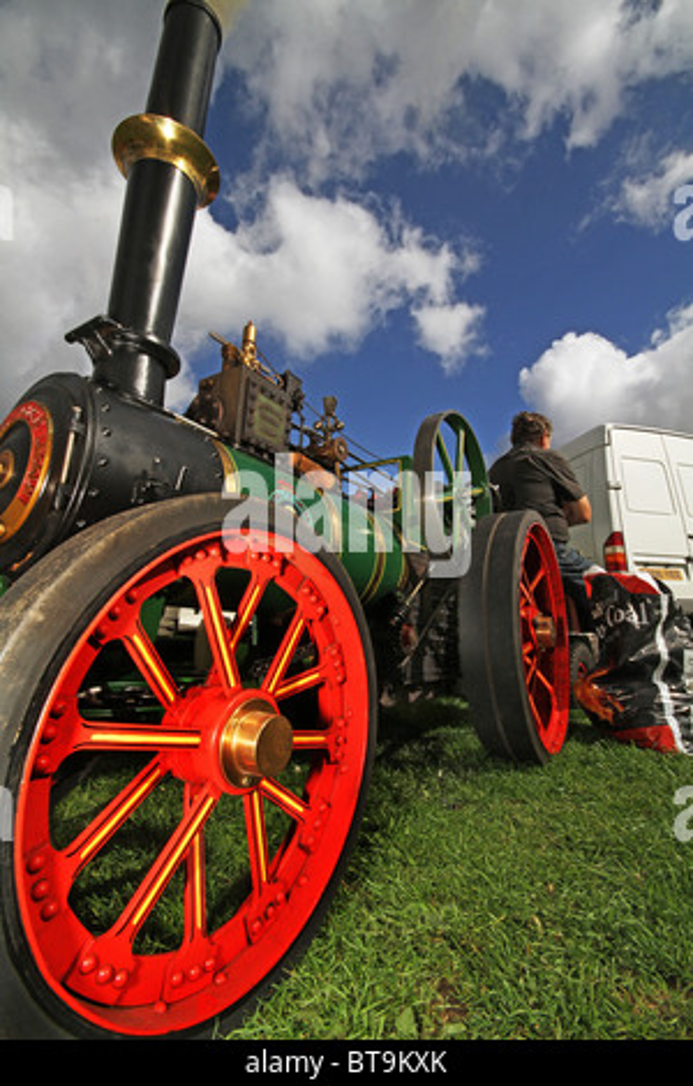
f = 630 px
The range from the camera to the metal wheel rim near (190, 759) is 32.7 in.
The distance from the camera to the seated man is 91.6 in.
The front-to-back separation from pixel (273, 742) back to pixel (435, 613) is 38.9 in.
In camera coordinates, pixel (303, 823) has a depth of 36.4 in.
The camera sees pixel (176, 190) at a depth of 57.6 in.
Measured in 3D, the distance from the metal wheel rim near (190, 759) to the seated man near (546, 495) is 72.0 in.
